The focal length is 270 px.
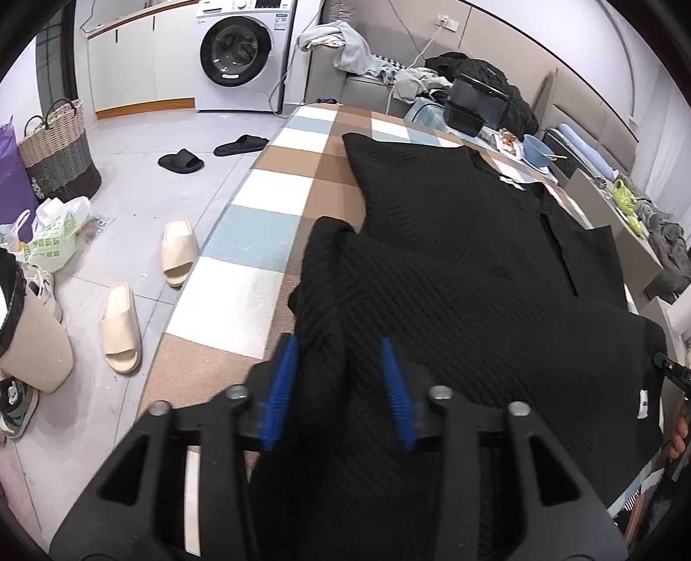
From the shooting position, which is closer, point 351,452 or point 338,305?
point 351,452

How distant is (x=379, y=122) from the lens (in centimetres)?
46.8

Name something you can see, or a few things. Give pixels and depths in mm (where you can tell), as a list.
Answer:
- black garment [456,268]
- washing machine [242,54]: 1341 mm

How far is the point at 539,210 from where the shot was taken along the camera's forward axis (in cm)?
38.3

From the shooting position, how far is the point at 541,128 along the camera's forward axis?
1.976 metres

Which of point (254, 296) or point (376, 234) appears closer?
point (254, 296)

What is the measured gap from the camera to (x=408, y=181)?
30.2cm

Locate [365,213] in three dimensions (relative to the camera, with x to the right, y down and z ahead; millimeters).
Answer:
(20, -67, 269)

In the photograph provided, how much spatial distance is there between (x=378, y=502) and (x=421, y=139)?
1.753ft

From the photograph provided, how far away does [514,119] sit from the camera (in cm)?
127.5

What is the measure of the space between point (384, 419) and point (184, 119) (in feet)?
7.367

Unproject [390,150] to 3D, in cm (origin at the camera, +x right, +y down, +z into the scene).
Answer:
(6.2, -17.7, 33.6)

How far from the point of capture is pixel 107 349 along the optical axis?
49.5cm

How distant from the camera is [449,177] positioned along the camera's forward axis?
33.3 cm

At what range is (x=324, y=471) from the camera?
0.362 feet

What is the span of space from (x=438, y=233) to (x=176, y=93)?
2495mm

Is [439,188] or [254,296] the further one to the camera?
[439,188]

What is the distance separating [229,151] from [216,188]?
13.51 inches
